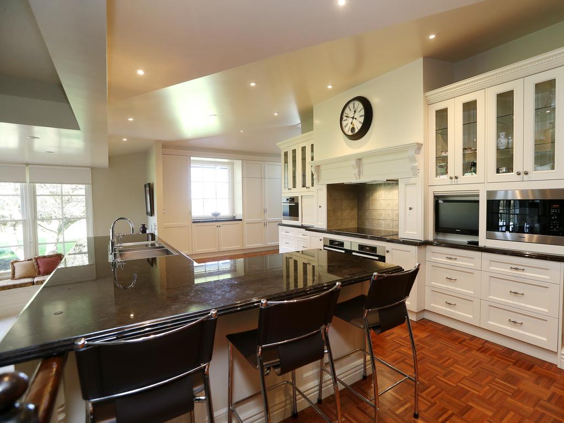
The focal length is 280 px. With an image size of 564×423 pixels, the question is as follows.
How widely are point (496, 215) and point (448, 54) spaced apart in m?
1.67

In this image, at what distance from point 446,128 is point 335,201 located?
1.74 metres

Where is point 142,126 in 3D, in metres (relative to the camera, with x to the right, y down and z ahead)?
(-2.18, -1.32, 4.41)

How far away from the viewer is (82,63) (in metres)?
1.71

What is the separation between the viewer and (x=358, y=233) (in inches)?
140

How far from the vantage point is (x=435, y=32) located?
238 centimetres

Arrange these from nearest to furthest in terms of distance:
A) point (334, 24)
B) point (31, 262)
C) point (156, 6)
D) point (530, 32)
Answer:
point (156, 6) → point (334, 24) → point (530, 32) → point (31, 262)

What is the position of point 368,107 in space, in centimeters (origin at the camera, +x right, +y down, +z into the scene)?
(103, -125, 338)

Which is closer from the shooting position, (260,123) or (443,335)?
(443,335)

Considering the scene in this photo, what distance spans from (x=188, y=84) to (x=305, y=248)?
2.91 meters

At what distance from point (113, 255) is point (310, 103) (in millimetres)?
3161

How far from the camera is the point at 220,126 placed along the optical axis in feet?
15.2

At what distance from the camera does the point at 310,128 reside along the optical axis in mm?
4801

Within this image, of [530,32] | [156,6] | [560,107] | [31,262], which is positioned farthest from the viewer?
[31,262]

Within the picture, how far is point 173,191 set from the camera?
6277 millimetres

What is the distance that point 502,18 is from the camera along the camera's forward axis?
7.47ft

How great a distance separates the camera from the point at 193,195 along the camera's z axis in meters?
7.04

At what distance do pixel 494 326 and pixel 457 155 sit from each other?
5.26 ft

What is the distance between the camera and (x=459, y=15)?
217cm

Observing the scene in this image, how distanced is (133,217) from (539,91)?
727cm

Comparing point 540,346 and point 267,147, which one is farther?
point 267,147

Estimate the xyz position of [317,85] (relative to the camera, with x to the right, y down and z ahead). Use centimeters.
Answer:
(43, -151, 338)
